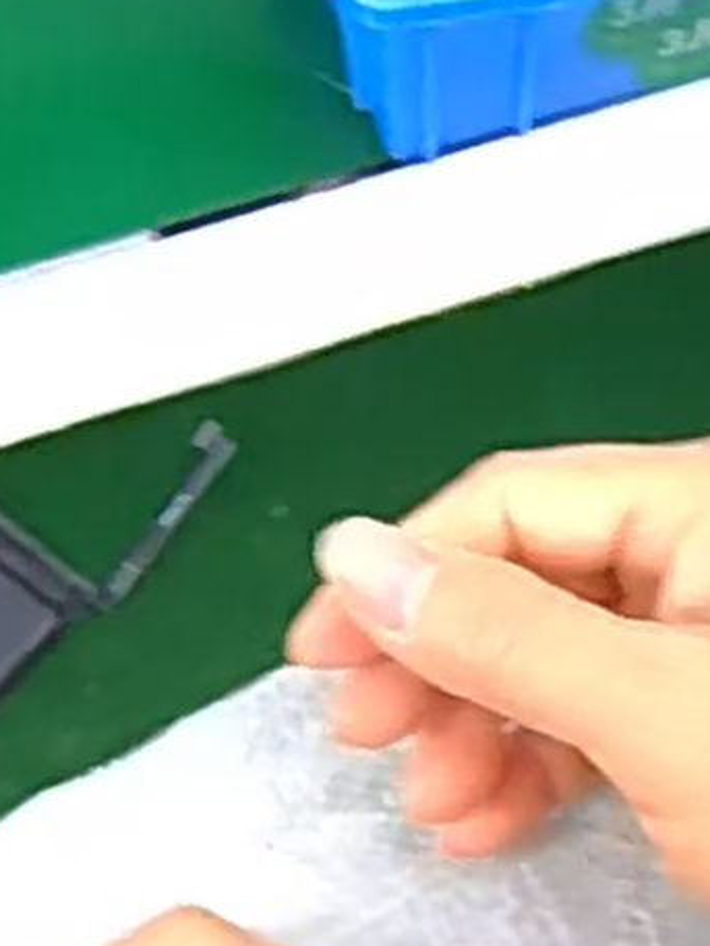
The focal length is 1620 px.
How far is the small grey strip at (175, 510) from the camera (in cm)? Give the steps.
Edge pixels: (223, 426), (109, 609)
True size ≈ 4.4 cm
Apparent size = √((223 - 109)² + (609 - 426)²) = 216 px
Distance from the camera = focal length × true size / apparent size = 1620 × 4.4 / 216 = 33.0 cm
